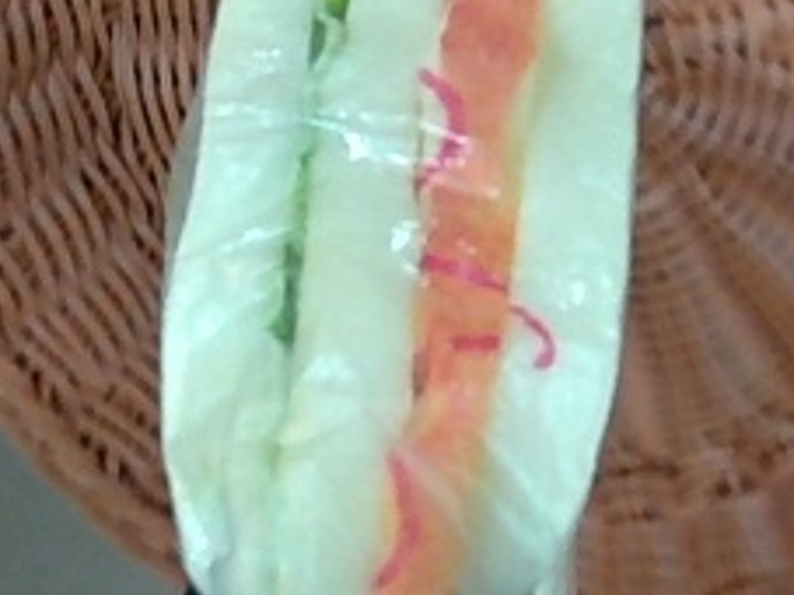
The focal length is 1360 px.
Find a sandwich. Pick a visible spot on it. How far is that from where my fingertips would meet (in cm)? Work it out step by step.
Where the fingertips would meet: at (377, 582), depth: about 16.3 cm
Sandwich: at (403, 344), depth: about 14.3 cm
Ahead = object depth - fingertip depth = 14.3 - 16.3 = -2.0 cm
Right of the fingertips: about 0.4 cm
Down from the fingertips: about -3.2 cm
Distance = sqrt(ahead^2 + right^2 + down^2) = sqrt((-2.0)^2 + 0.4^2 + (-3.2)^2) = 3.8 cm
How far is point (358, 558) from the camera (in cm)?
13.3
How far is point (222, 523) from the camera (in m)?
0.14
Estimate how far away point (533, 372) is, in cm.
14.3
